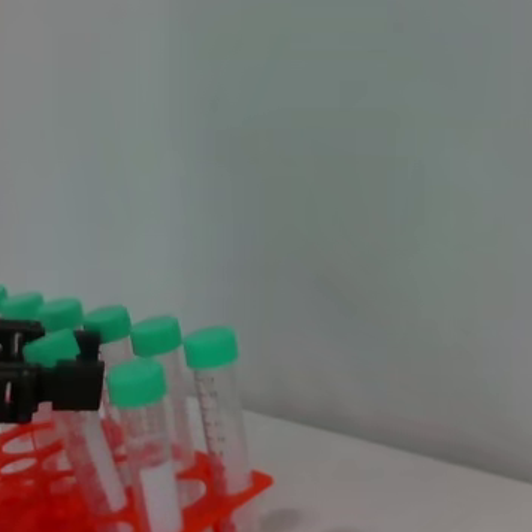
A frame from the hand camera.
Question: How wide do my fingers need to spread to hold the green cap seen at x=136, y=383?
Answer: Around 0.8 inches

